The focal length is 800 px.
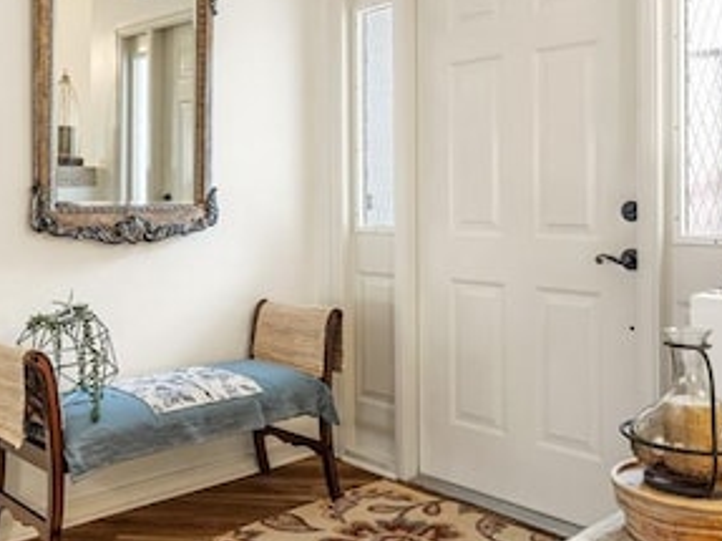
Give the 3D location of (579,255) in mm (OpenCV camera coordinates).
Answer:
(700, -59, 2704)

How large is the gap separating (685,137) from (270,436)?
189 cm

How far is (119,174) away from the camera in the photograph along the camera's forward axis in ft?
8.97

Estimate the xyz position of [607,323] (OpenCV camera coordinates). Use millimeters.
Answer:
(769, 156, 2667)

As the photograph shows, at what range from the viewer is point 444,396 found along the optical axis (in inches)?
124

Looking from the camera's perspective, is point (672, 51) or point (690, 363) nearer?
point (690, 363)

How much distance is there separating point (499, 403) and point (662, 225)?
90 cm

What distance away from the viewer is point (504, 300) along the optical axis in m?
2.93

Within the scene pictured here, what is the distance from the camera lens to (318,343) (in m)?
2.89

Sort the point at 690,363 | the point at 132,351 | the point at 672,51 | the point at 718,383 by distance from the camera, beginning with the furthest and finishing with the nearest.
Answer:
the point at 132,351 > the point at 672,51 > the point at 718,383 > the point at 690,363

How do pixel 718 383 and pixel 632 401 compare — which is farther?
pixel 632 401

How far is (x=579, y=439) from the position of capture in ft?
9.10

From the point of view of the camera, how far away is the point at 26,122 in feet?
8.16

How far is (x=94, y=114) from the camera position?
8.66 feet

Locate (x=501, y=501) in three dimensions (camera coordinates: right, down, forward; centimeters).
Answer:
(48, 81, 300)

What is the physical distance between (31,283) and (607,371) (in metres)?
1.88

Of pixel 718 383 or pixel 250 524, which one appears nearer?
pixel 718 383

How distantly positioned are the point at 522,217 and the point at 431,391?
795mm

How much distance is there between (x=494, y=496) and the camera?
303 centimetres

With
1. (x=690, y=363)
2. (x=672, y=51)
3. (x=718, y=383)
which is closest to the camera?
(x=690, y=363)

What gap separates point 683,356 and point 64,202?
2043 mm

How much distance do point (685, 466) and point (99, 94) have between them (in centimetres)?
220

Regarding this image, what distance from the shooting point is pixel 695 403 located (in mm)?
1127
